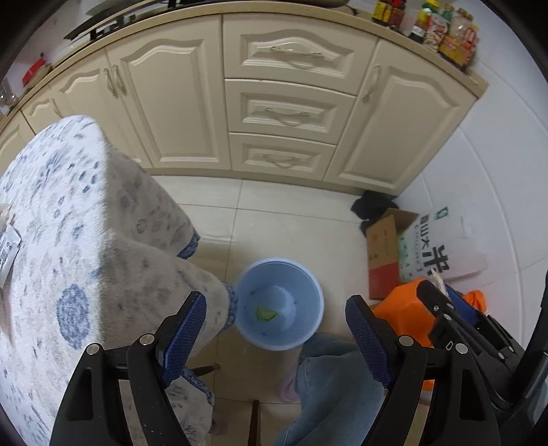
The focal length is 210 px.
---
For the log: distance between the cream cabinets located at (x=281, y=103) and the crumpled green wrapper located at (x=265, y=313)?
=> roughly 0.710 m
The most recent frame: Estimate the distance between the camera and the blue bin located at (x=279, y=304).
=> roughly 0.761 m
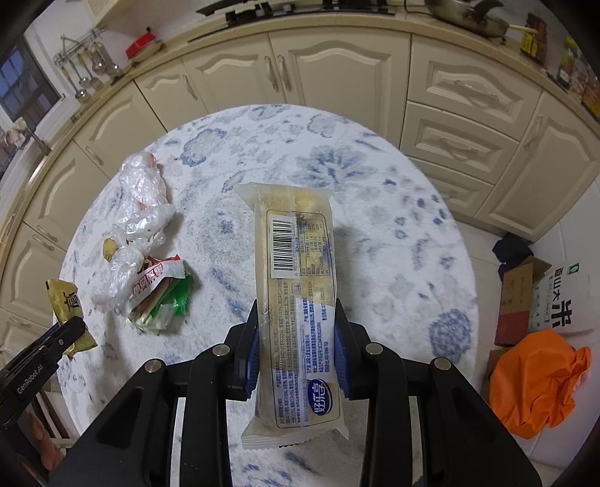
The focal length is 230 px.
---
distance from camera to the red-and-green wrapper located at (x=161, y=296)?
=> roughly 0.160 m
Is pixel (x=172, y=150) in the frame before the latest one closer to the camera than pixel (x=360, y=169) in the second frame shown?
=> no
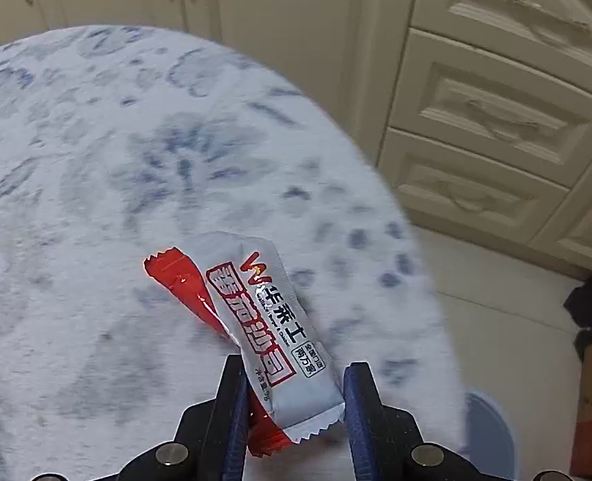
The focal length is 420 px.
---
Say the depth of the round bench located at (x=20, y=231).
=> roughly 0.179 m
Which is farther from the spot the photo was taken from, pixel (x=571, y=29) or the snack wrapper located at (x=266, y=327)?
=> pixel (x=571, y=29)
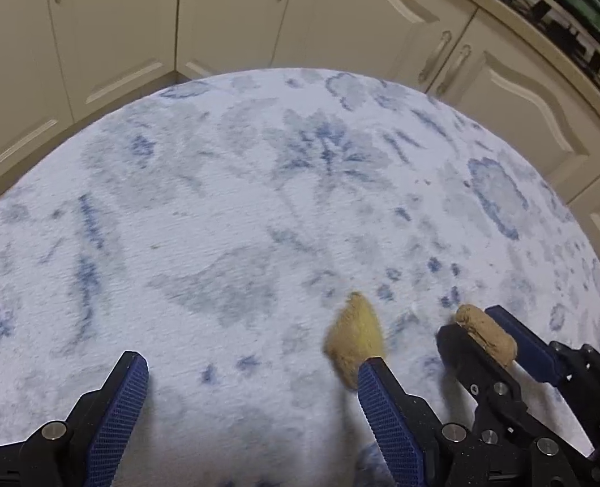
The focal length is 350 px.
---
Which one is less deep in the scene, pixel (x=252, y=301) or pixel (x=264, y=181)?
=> pixel (x=252, y=301)
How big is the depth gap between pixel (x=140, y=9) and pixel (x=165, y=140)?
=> roughly 0.625 m
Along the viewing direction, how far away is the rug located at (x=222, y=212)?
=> roughly 0.168 m
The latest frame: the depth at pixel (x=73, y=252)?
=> roughly 0.135 m
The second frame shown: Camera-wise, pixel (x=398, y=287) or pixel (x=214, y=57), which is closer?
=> pixel (x=398, y=287)
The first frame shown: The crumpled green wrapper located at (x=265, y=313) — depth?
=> roughly 0.730 m
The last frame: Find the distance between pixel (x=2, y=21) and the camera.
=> roughly 0.461 m
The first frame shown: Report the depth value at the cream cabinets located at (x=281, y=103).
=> roughly 0.567 m
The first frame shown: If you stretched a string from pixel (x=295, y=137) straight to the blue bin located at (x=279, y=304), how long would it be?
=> roughly 0.610 m
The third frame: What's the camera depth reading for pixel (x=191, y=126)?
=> roughly 0.214 m
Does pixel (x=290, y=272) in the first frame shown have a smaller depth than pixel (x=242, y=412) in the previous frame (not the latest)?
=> no
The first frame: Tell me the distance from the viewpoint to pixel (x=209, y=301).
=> roughly 0.227 m
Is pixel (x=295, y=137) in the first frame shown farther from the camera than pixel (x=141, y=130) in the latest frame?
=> yes
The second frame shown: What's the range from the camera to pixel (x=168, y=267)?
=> roughly 0.164 m
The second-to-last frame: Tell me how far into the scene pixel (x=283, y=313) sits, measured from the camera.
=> roughly 0.130 m
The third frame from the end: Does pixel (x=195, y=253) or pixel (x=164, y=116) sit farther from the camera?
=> pixel (x=164, y=116)
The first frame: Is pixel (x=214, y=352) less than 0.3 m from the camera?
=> no
